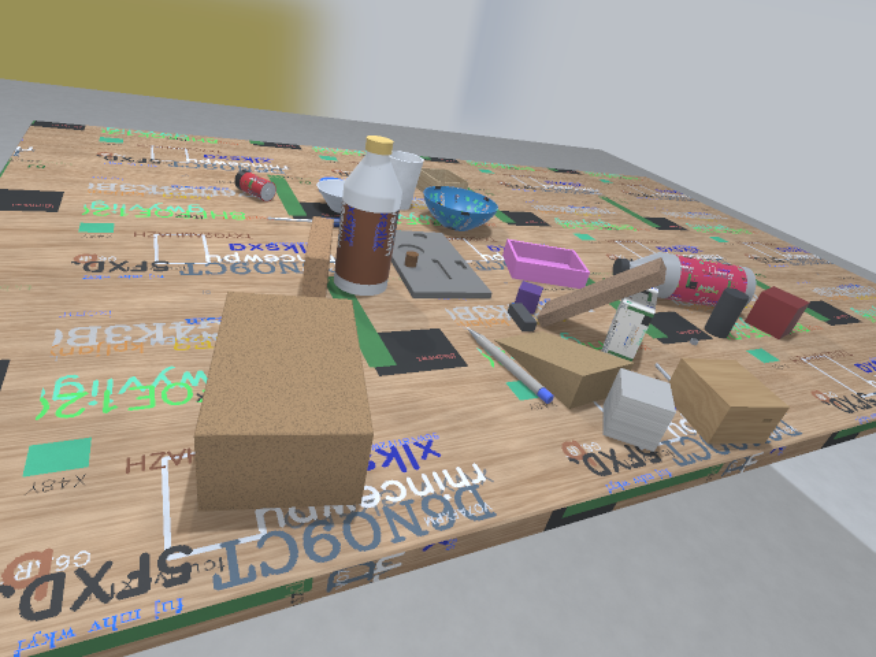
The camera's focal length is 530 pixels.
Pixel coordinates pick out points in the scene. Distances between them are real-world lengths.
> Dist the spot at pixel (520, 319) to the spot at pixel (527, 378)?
12.3 cm
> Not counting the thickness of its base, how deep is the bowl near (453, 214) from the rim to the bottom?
4.3 cm
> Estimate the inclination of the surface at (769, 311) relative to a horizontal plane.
90 degrees
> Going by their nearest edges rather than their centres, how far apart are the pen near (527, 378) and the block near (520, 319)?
6.6 cm
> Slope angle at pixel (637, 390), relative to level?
0 degrees
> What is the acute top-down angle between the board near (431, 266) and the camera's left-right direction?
70 degrees
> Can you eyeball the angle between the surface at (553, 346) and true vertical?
72 degrees
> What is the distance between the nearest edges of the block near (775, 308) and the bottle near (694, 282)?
0.8 cm
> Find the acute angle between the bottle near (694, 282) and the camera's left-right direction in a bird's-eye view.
2 degrees
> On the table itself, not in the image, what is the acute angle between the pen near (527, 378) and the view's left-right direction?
55 degrees
